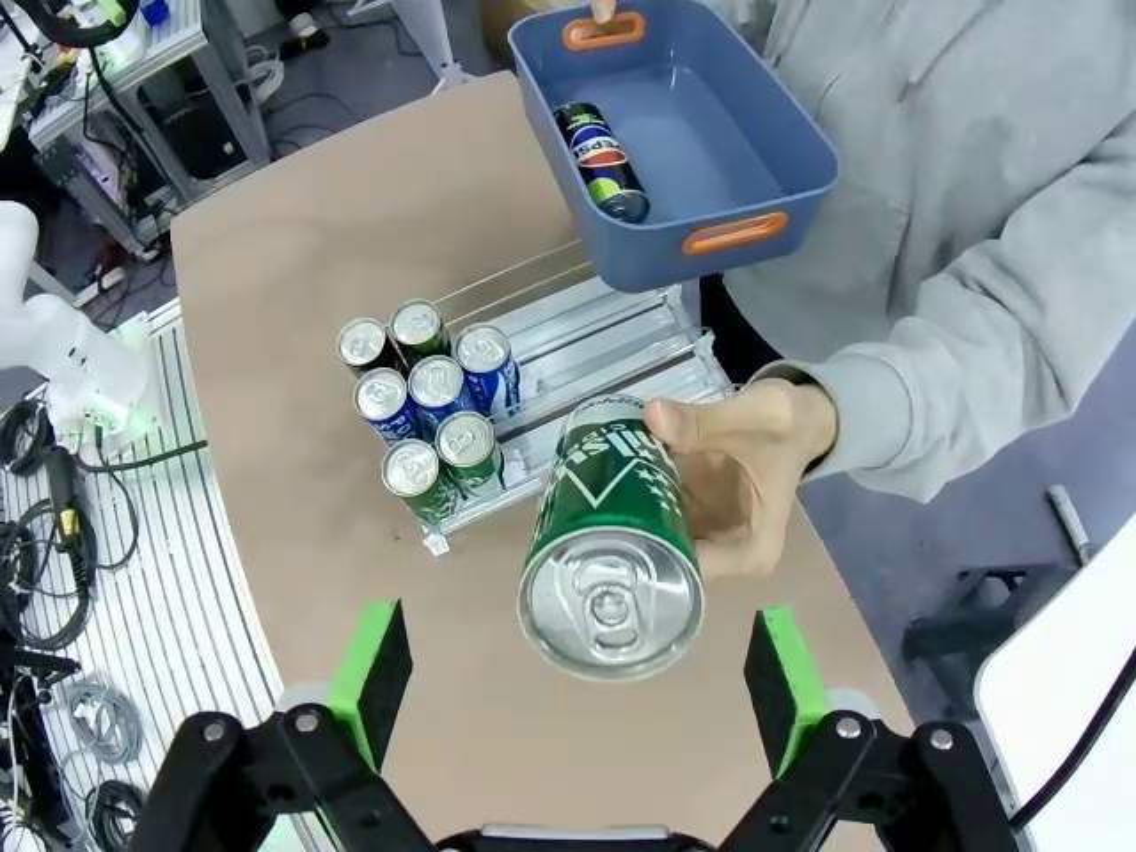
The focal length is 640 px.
1. Which of the dark can at column 613, row 185 or the green-and-white can at column 467, row 444 is the shorter distance from the camera?
dark can
2. Can I get the width of the green can at column 416, row 478? Use mm. Roughly is fine. Just the number.
45
3. What depth would a depth sensor at the camera report for the blue tub? Use mm. Roughly is fine. Just the number.
516
4. How much distance separates the camera from the green can at column 416, row 478? Use mm. Roughly is fine. Just the number.
542
5. Would the green-and-white can at column 467, row 444 make it through a 20 mm-wide passage?
No
